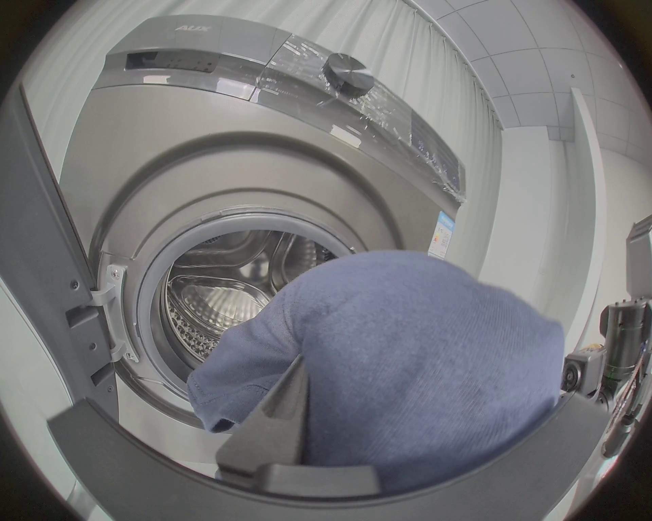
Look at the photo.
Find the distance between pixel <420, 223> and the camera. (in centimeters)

Approx. 24.3 cm

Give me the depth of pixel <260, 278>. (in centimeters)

Approx. 47.0 cm

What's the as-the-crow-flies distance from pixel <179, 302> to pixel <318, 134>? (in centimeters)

Approx. 51.3 cm

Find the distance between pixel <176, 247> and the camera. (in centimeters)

Approx. 13.4 cm

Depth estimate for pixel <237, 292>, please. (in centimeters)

Approx. 45.9 cm

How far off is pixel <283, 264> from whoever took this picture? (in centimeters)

Approx. 47.6 cm

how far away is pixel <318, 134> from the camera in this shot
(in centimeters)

Approx. 15.2 cm

